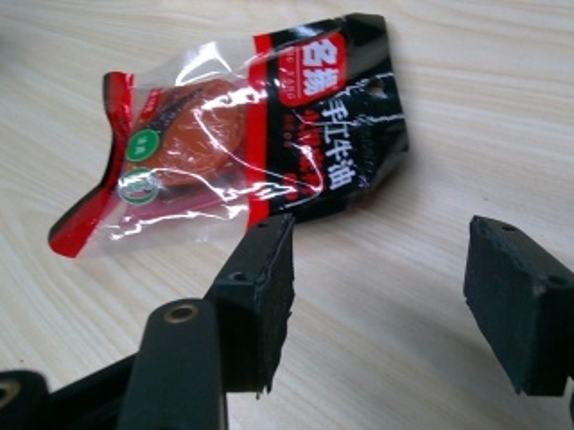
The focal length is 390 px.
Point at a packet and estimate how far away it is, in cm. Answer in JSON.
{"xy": [259, 129], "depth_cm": 17.0}
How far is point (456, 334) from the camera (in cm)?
12.3
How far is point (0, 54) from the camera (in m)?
0.322
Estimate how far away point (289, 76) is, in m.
0.183
